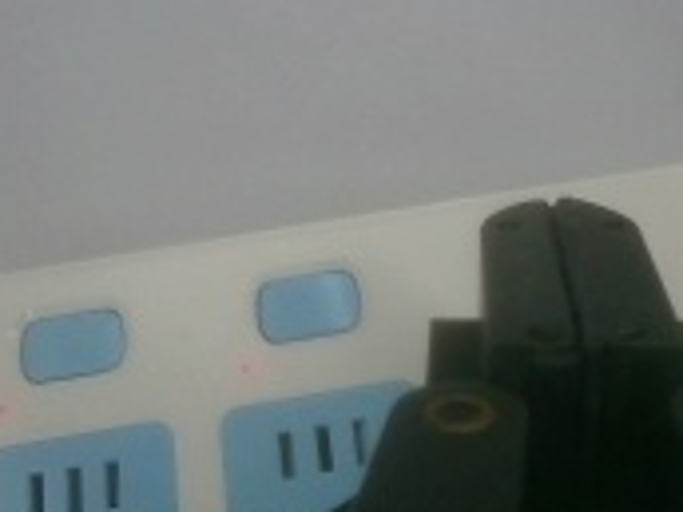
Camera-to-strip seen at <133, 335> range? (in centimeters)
Approx. 16.1 cm

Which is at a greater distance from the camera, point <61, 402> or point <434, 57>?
Point <434, 57>

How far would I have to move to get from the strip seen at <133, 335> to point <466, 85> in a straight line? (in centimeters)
Approx. 9.2 cm

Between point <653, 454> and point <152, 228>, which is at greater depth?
Point <152, 228>

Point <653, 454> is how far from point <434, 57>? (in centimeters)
Approx. 13.9 cm

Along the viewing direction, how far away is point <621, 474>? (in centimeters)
Approx. 8.0 cm

